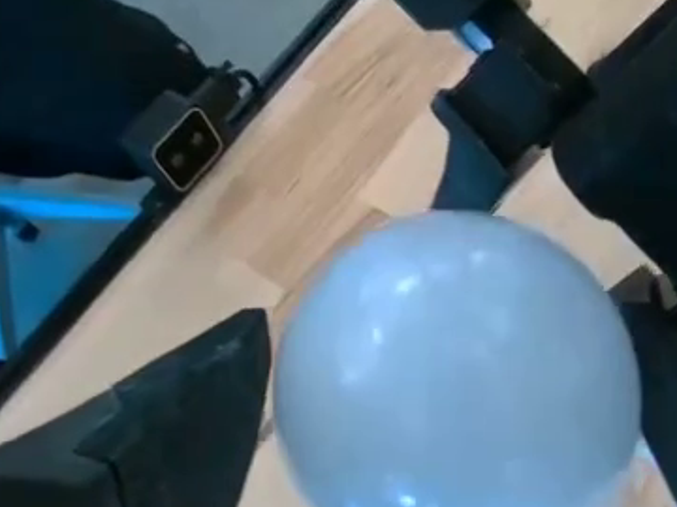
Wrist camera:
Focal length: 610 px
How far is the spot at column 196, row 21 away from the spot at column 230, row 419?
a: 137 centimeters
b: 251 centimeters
a
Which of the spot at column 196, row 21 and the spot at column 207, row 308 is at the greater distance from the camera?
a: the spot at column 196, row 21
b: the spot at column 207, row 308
a
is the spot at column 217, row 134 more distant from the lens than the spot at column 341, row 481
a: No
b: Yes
b
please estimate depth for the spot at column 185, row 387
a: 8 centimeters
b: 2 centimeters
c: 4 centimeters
a
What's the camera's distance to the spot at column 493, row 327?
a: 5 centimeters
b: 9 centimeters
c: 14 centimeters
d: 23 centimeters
b
